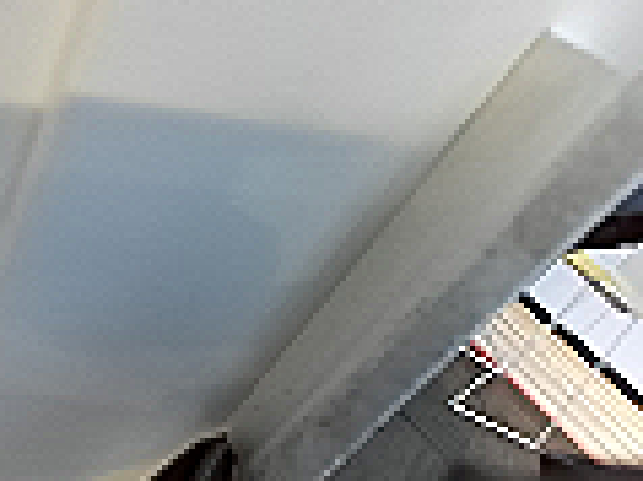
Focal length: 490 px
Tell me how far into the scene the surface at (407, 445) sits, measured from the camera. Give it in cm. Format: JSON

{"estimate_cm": 175.9}

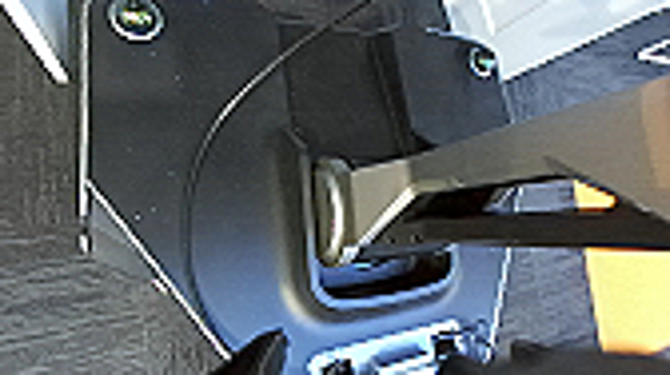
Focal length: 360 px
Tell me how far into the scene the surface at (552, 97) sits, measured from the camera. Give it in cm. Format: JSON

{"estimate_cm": 119.0}

